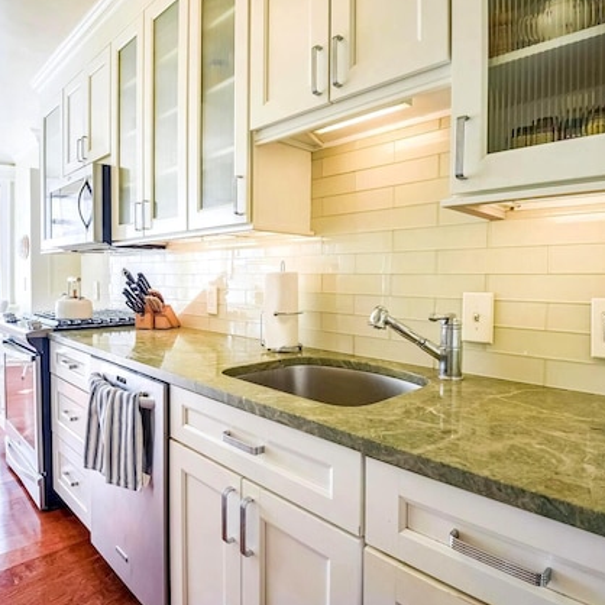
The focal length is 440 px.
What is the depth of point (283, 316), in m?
1.62
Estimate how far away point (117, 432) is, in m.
1.46
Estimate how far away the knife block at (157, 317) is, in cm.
235.5
